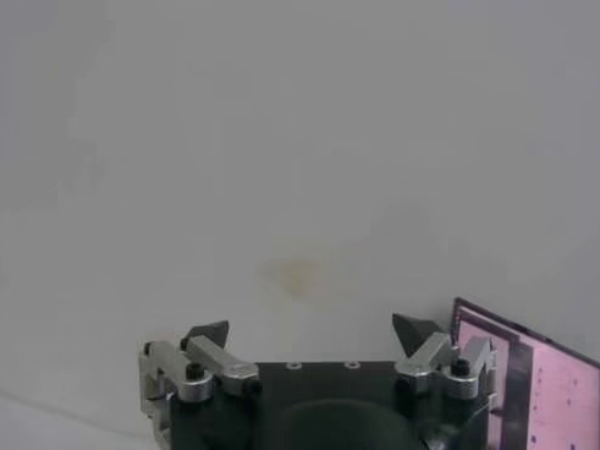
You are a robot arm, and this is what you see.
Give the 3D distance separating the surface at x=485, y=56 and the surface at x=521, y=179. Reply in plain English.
I get 23.6 cm.
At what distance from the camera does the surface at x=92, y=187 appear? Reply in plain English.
Close to 60.3 cm.
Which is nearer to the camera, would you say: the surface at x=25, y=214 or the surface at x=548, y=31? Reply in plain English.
The nearer one is the surface at x=25, y=214.
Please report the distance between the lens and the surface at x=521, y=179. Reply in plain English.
About 76.1 cm from the camera.
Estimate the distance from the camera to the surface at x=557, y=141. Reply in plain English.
About 78.0 cm from the camera.
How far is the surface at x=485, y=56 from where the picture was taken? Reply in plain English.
74.9 cm from the camera.
